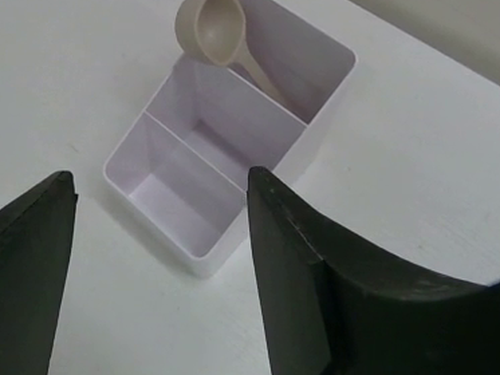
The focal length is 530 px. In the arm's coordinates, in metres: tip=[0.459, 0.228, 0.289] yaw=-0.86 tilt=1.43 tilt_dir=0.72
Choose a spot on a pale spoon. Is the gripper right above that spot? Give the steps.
Pale spoon: at (211, 26)
Spot straight below the gripper: (192, 334)
Error right in the image ≈ 0.020 m
Error up in the image ≈ 0.150 m
Image right, in the arm's axes = (cos(yaw), sin(yaw)) = (cos(-0.86), sin(-0.86)) = (0.652, -0.758)
Image up, in the arm's axes = (-sin(yaw), cos(yaw)) = (0.758, 0.652)
Move = error right * image right + error up * image up = 0.020 * (0.652, -0.758) + 0.150 * (0.758, 0.652) = (0.127, 0.083) m
Goal = tip + move = (0.459, 0.228) + (0.127, 0.083) = (0.586, 0.311) m
Distance to move = sqrt(0.127^2 + 0.083^2) = 0.152 m
Lined up (within 0.02 m)? 0.152 >= 0.02, so no
